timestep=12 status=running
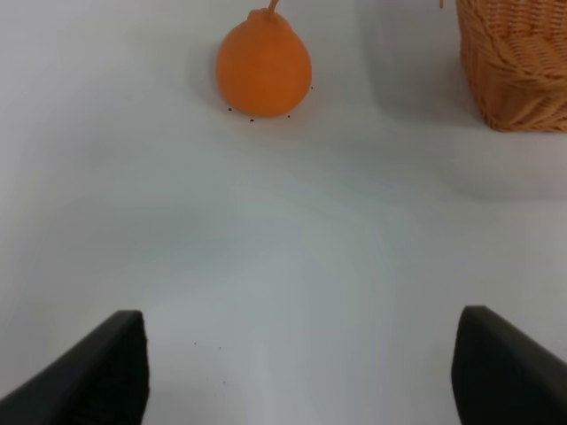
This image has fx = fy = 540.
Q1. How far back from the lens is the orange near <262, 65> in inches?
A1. 17.1 in

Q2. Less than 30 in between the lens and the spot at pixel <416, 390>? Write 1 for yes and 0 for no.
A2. 1

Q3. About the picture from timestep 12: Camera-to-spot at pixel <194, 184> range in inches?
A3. 17.4 in

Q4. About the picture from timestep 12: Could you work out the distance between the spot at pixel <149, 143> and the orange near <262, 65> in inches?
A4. 4.7 in

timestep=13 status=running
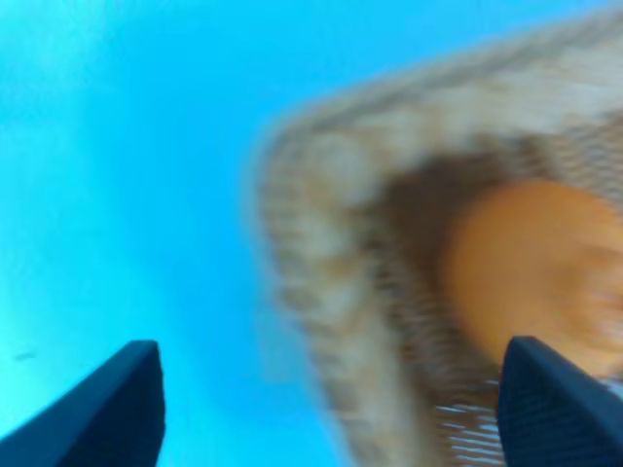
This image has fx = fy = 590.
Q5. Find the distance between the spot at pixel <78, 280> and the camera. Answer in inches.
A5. 11.1 in

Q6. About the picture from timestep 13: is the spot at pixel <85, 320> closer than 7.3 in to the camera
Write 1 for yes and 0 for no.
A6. 0

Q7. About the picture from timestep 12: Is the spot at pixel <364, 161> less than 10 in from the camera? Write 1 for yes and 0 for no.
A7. 0

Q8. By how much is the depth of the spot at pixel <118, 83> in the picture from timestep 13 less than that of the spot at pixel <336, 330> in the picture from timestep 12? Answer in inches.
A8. 4.3 in

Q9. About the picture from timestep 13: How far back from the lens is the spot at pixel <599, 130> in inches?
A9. 11.0 in

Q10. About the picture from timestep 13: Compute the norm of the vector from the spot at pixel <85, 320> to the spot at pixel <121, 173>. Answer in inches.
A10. 2.9 in

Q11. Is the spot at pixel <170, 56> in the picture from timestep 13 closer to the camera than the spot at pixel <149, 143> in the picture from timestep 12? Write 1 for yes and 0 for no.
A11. 1

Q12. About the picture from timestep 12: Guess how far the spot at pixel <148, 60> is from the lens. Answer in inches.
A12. 20.3 in

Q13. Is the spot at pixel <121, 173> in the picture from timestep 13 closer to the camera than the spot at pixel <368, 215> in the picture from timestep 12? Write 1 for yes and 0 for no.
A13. 1

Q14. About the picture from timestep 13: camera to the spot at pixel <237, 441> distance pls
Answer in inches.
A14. 11.8 in

